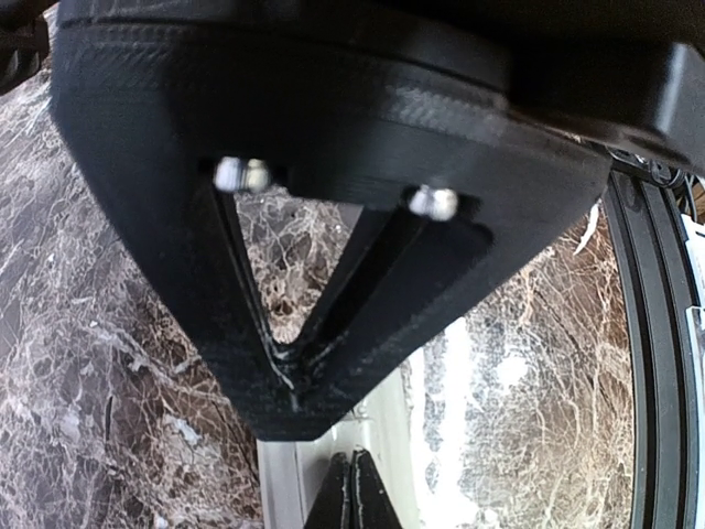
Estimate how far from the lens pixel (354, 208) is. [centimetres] 16 cm
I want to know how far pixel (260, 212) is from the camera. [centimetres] 16 cm
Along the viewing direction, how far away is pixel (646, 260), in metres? 0.17 m
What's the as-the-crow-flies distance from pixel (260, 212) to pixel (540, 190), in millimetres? 135 mm
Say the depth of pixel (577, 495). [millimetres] 116 mm
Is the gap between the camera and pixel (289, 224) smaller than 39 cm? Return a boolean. True
